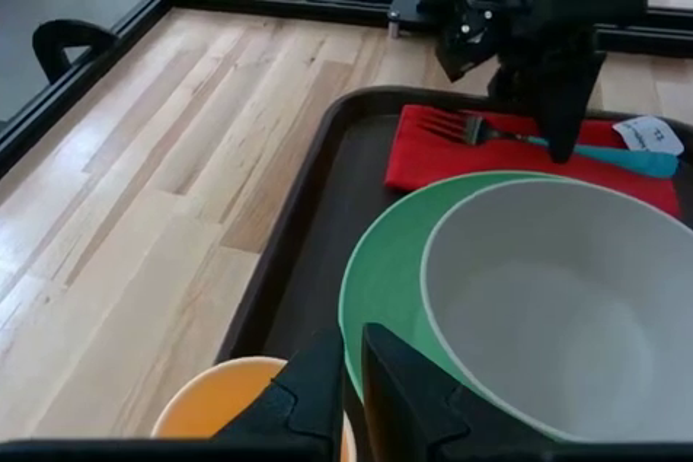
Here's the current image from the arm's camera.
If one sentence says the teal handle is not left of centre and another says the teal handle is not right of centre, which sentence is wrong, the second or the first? the second
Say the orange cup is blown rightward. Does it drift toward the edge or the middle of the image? the middle
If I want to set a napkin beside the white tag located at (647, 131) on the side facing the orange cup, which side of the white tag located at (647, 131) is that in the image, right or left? left
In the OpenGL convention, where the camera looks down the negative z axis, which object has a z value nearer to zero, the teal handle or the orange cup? the orange cup
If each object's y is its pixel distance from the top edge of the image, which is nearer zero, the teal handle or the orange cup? the teal handle
